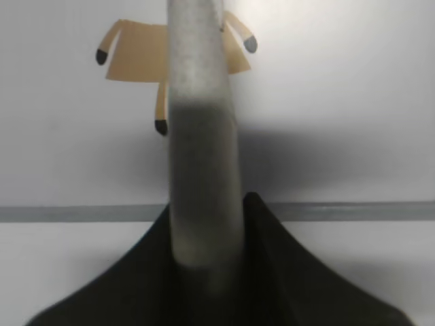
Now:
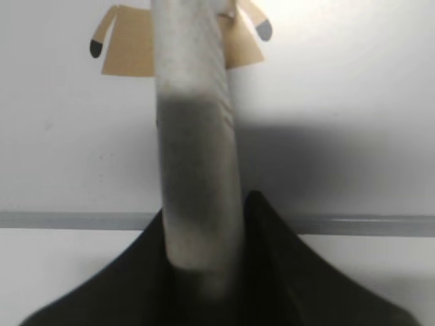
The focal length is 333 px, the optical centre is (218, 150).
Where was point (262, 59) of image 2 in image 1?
[249, 68]
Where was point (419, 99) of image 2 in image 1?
[379, 103]
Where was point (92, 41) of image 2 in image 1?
[98, 50]
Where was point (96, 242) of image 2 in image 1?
[97, 233]
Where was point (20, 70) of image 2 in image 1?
[29, 75]
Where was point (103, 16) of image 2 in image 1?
[109, 29]
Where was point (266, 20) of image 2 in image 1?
[252, 36]
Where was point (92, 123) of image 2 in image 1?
[97, 124]
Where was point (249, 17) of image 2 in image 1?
[237, 33]
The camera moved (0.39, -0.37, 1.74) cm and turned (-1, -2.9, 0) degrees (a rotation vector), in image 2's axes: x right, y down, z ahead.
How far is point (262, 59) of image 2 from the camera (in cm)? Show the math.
Same point in image 1: (249, 68)
Lens distortion: small
Without the rotation = (249, 68) rotated by (1, 2.9, 0) degrees = (266, 61)
Parallax in x = 266 - 262 = 4 px, too small to triangulate
Depth ≈ 11.5 cm
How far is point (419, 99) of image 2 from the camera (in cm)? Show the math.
Same point in image 1: (379, 103)
Lens distortion: small
Without the rotation = (379, 103) rotated by (1, 2.9, 0) degrees = (401, 96)
Parallax in x = 401 - 419 = -18 px
Pixels from centre = 401 - 218 = 183 px
Depth = (focal length × move right - pixels from centre × move ahead) / parallax = (333 × 0.39 - 183 × 1.74) / (-18) = (129.87 - 318.42) / (-18) = -188.55 / (-18) = 10.5 cm
